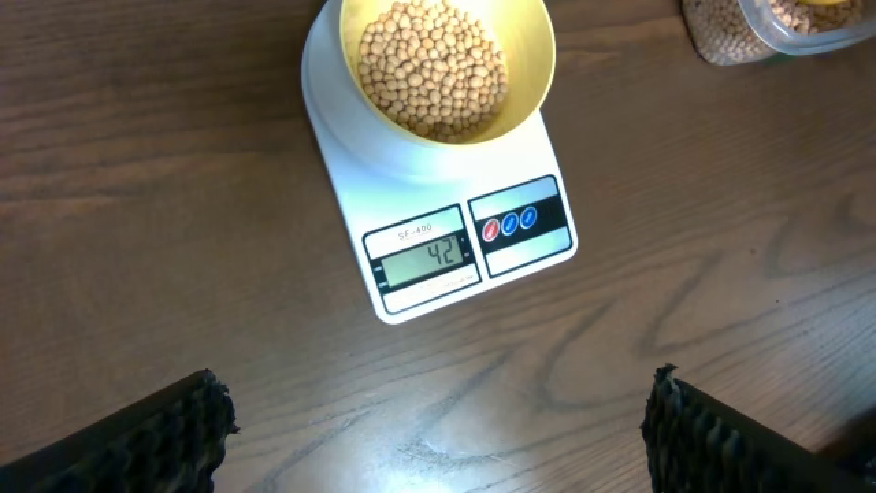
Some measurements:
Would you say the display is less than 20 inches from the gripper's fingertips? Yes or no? Yes
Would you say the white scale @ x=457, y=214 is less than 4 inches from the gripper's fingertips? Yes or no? No
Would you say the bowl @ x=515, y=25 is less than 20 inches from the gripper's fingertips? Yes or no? Yes
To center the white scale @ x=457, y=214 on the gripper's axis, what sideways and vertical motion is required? 0.4 inches to the right, 1.5 inches down
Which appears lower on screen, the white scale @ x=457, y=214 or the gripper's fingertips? The gripper's fingertips
